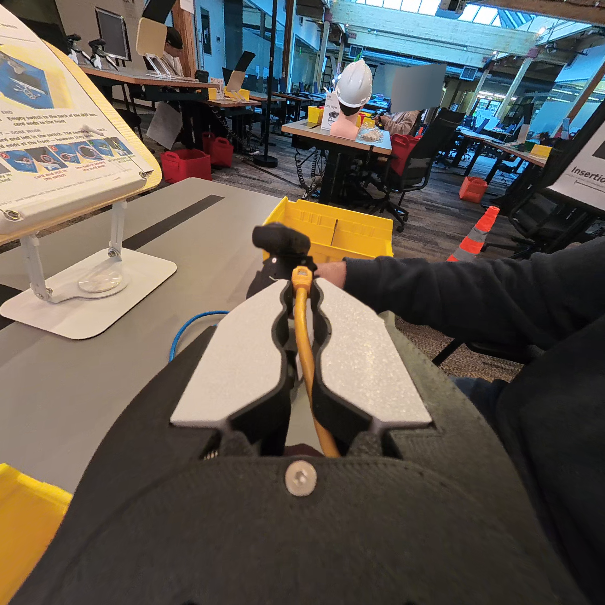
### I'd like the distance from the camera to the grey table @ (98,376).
334 millimetres

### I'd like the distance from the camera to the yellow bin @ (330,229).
661 millimetres

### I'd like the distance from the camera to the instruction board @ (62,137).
350 millimetres

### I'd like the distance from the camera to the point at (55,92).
362 millimetres

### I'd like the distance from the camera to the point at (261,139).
4648 millimetres

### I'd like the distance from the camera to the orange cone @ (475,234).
1322 millimetres

